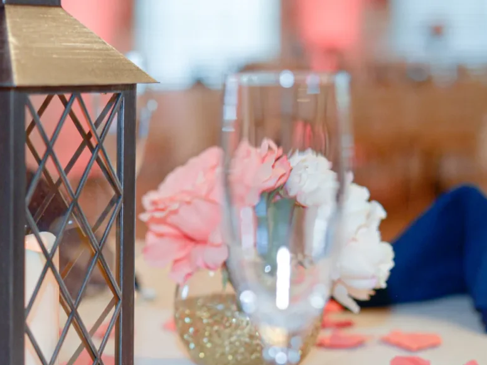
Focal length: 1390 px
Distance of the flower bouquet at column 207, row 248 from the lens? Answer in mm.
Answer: 920 millimeters
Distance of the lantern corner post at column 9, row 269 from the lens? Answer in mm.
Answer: 714 millimeters
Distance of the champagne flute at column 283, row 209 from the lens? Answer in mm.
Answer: 692 millimeters
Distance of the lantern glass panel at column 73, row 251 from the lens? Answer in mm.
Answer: 779 millimeters
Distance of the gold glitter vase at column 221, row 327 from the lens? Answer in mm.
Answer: 951 millimeters
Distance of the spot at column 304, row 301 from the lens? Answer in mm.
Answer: 697 millimeters
